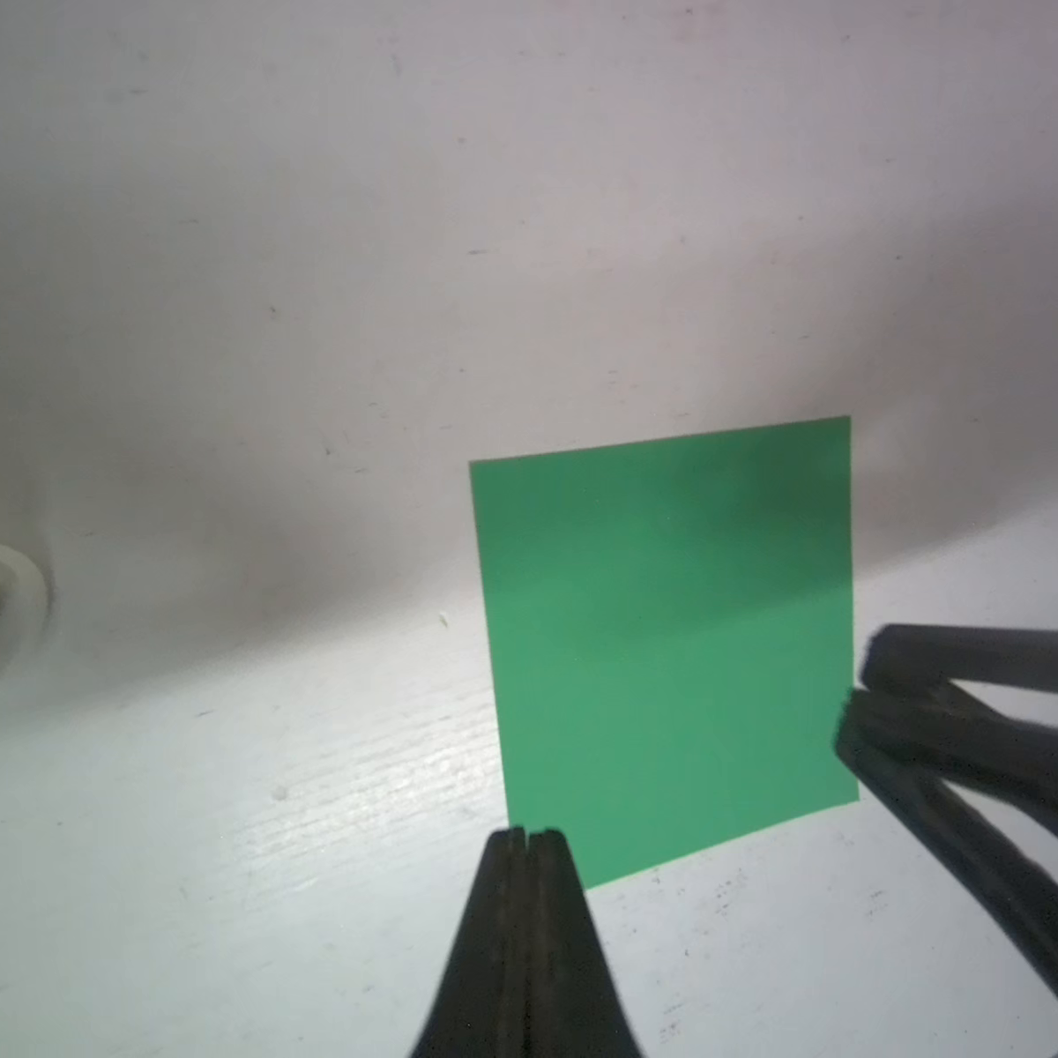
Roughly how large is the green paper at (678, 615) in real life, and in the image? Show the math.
Actual size ≈ 11.8 cm
Edges: (659, 441), (704, 847)
Size in pixels = √((704 - 659)² + (847 - 441)²) = 408 px
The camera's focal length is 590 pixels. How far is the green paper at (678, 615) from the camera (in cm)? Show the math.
Distance = focal length × actual size / size in pixels = 590 × 11.8 / 408 = 17.1 cm
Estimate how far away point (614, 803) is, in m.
0.171
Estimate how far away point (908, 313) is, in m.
0.182
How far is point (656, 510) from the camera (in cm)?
16.4
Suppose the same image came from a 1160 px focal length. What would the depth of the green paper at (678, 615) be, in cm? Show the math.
Distance = focal length × actual size / size in pixels = 1160 × 11.8 / 408 = 33.5 cm
